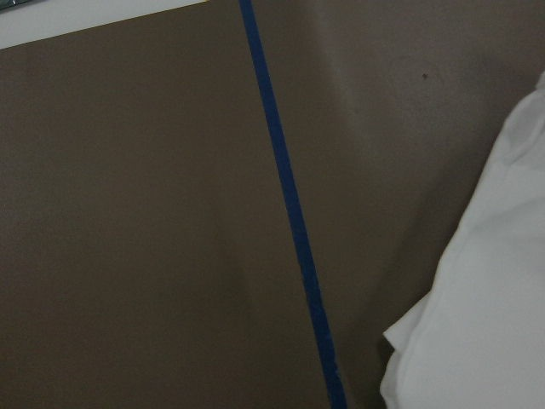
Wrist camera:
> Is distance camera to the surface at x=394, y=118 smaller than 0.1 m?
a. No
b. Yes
a. No
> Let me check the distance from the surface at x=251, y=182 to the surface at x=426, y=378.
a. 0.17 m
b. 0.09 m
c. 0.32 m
a. 0.17 m
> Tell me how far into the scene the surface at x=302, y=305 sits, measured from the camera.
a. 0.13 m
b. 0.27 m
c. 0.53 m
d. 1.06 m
b. 0.27 m
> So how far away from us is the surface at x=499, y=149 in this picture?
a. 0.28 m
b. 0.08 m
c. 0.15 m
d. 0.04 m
a. 0.28 m
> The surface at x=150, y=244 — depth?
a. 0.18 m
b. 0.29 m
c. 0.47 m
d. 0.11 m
b. 0.29 m
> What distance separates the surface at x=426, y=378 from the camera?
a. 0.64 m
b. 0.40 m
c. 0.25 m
c. 0.25 m
